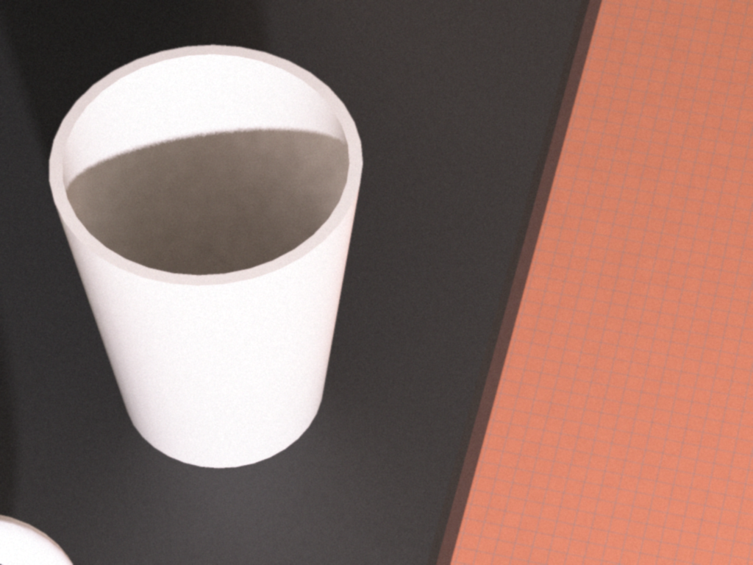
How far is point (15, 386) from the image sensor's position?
0.78 metres

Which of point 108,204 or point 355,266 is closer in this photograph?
point 108,204

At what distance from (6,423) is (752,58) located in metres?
1.02

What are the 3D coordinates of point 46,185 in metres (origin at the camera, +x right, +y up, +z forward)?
(-0.088, 0.026, 0.824)

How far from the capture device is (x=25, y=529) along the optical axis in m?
0.65

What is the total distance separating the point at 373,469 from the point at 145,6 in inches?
6.62

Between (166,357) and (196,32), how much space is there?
15.9cm

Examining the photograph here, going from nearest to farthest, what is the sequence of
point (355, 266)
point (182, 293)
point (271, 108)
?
point (182, 293), point (271, 108), point (355, 266)

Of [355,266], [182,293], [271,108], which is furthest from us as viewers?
[355,266]

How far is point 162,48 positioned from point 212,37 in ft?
0.05

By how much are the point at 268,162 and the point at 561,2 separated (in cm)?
14.2

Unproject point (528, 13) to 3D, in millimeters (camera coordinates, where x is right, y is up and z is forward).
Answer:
(42, 75, 860)

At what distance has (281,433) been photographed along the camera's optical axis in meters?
0.76

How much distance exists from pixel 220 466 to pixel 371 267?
73mm

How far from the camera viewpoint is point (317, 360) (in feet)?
2.46

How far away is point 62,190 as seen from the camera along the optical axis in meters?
0.71

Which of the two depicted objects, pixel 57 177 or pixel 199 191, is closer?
pixel 57 177

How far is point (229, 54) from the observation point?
0.73 m

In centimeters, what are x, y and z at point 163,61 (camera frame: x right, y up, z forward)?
(-5.0, 5.2, 73.3)

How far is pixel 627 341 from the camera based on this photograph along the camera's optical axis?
1.62 metres

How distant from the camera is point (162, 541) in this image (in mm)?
755

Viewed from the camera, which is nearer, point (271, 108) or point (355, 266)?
point (271, 108)

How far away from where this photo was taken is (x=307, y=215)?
2.481ft
